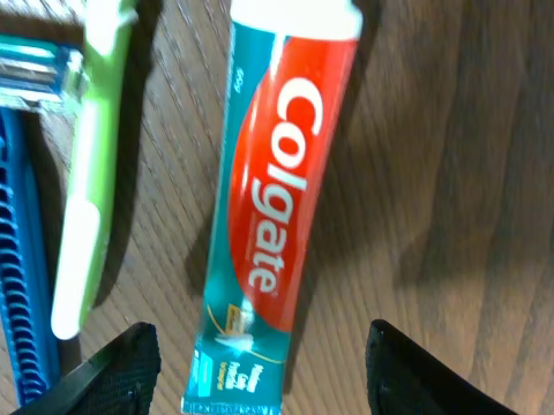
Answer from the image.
distance camera point <409, 394>
Answer in a sentence. -> The distance from the camera to point <409, 394> is 2.8 inches.
Let me check the distance from point <279, 209> to point <409, 394>. Answer in a sentence. -> The straight-line distance between point <279, 209> and point <409, 394> is 1.7 inches.
Determine the distance from point <177, 67> to point <42, 180>. Answer in a sentence. -> Between point <177, 67> and point <42, 180>, the distance is 1.6 inches.
Find the distance between point <177, 67> and the camera. Answer in a sentence. -> The image puts point <177, 67> at a depth of 3.0 inches.
how far apart point <367, 209> and point <390, 136>
Answer in a sentence. -> Measured in 3D, the distance from point <367, 209> to point <390, 136> is 0.8 inches.
How do point <255, 117> and point <367, 209> compare, which is closer to the camera? Answer in a sentence. -> Of point <367, 209> and point <255, 117>, the one nearer the lens is point <255, 117>.
Report the depth value at point <279, 209>. Answer in a sentence. -> Point <279, 209> sits 3.1 inches from the camera.
